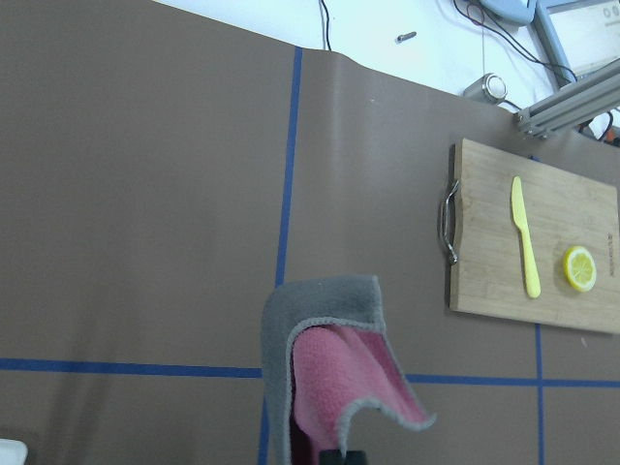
Prompt: What depth would a depth sensor at the camera report for the spot at pixel (x=403, y=120), in m?
Response: 0.638

Prompt: Estimate how far from the lens the spot at pixel (x=6, y=57) is. Give it in m.
Response: 0.447

Prompt: What distance is the spot at pixel (x=79, y=74) from the camera at, in m?
Response: 0.473

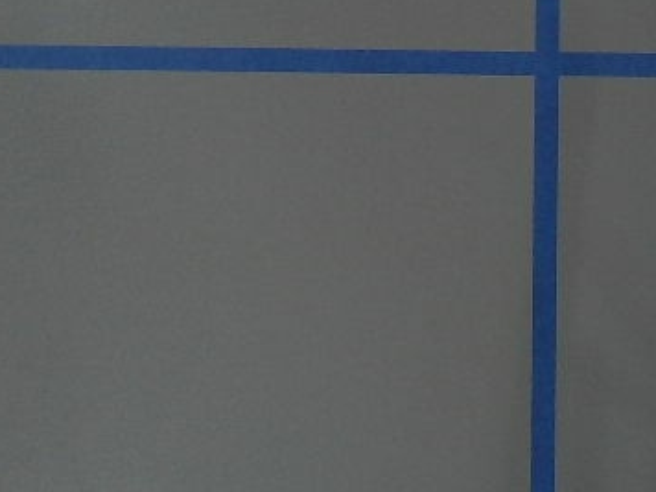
Prompt: What depth would a depth sensor at the camera report for the spot at pixel (x=546, y=478), in m?
Response: 0.350

Prompt: Estimate how far from the lens the spot at pixel (x=214, y=135) is. Give it in m.
Response: 0.362

Prompt: What distance is the spot at pixel (x=144, y=231) from the camera at, in m?
Response: 0.366

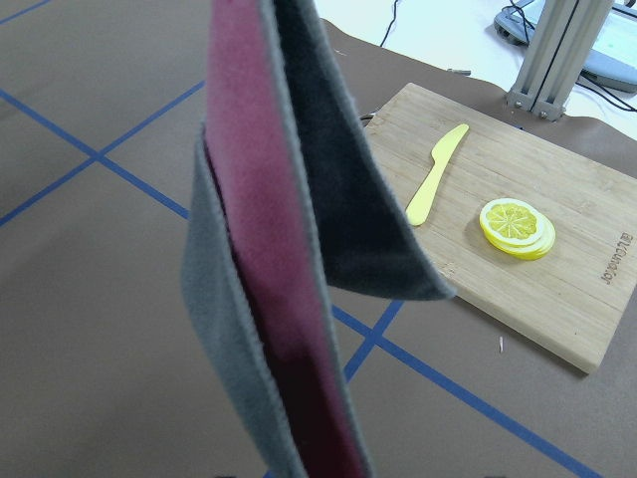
Prompt: What depth would a depth sensor at the camera report for the spot at pixel (x=122, y=125), in m?
Response: 0.590

Prompt: Estimate how far from the lens the spot at pixel (x=210, y=459) is. Give it in m.
Response: 0.351

Prompt: What distance is the spot at pixel (x=470, y=71) from the camera at, in m?
Response: 0.759

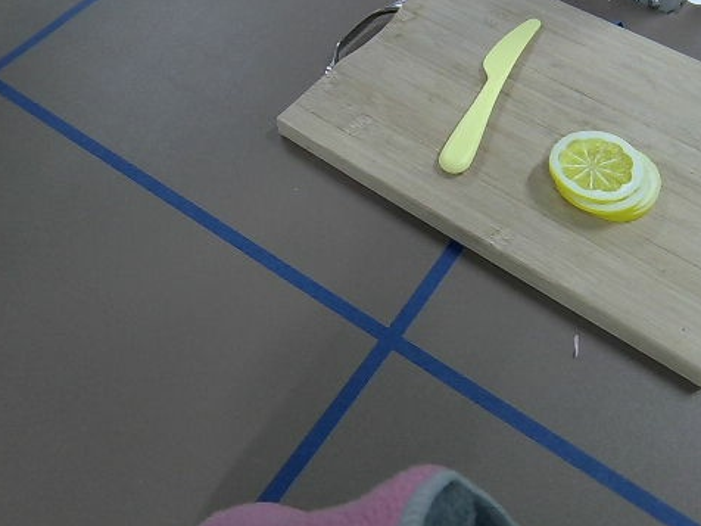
Prompt: What depth would a depth sensor at the camera report for the spot at pixel (x=212, y=0), in m?
Response: 0.584

Prompt: Estimate how far from the lens the spot at pixel (x=561, y=190) is. Give it in m.
Response: 0.432

Prompt: What distance is the spot at pixel (x=360, y=407) from the camera at, in m?
Response: 0.394

